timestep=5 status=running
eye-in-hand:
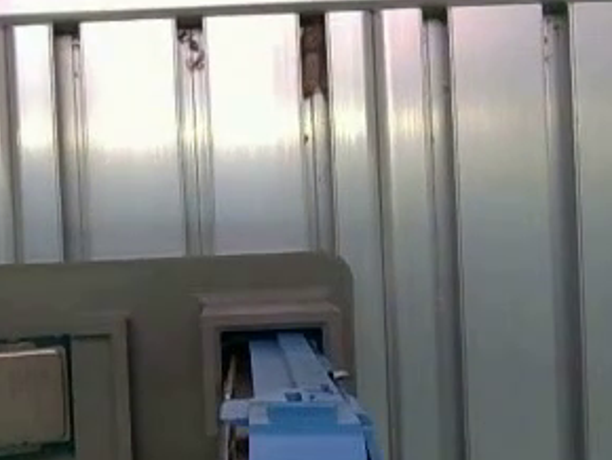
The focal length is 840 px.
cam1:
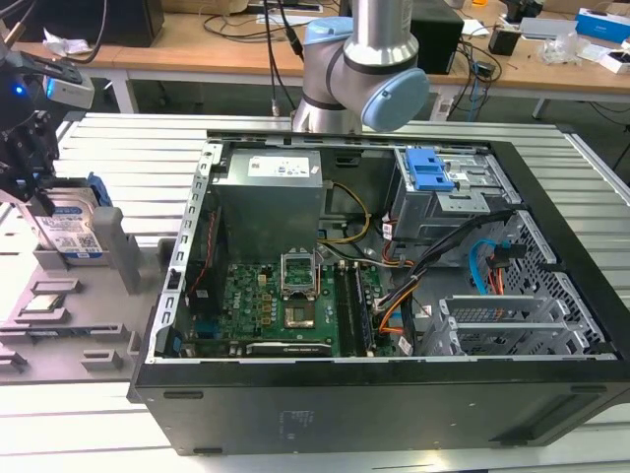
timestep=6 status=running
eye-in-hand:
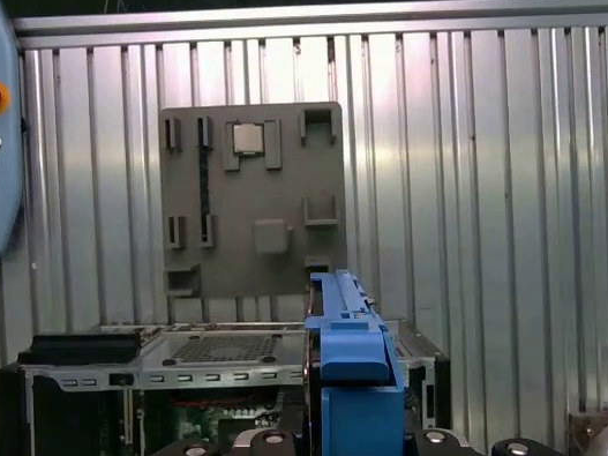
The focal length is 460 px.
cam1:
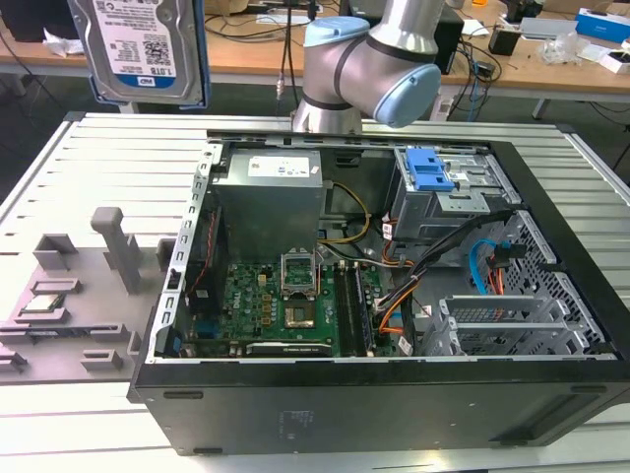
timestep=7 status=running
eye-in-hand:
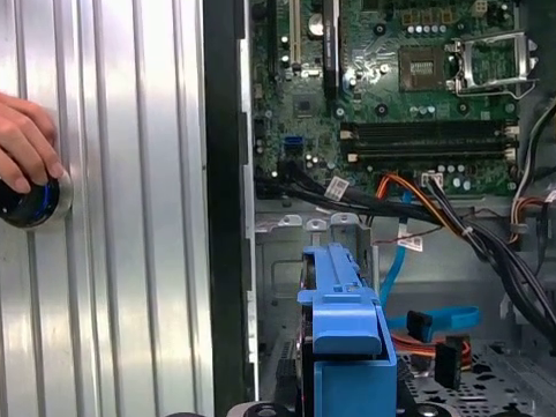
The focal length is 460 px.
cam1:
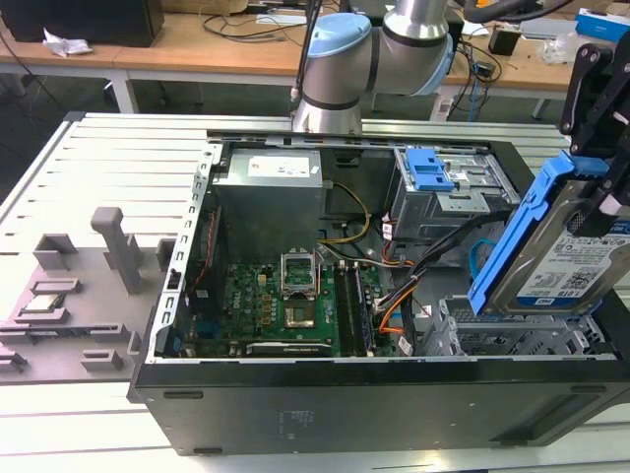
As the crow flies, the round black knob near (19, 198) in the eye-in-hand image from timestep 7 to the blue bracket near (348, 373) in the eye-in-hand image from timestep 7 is 39.3 centimeters.
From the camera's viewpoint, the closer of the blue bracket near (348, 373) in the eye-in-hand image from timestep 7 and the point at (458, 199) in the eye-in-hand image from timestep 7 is the blue bracket near (348, 373) in the eye-in-hand image from timestep 7.
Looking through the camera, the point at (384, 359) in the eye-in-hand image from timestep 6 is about 11.9 centimeters away.
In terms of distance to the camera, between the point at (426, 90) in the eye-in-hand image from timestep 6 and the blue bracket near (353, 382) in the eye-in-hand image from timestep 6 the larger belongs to the point at (426, 90) in the eye-in-hand image from timestep 6.
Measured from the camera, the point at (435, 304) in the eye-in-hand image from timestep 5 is 28.0 centimeters away.
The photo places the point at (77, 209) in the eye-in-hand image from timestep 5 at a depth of 27.0 centimeters.
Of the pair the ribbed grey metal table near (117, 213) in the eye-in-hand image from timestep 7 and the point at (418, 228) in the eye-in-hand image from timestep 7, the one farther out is the ribbed grey metal table near (117, 213) in the eye-in-hand image from timestep 7.
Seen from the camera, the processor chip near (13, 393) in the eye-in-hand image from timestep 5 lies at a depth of 24.9 centimeters.
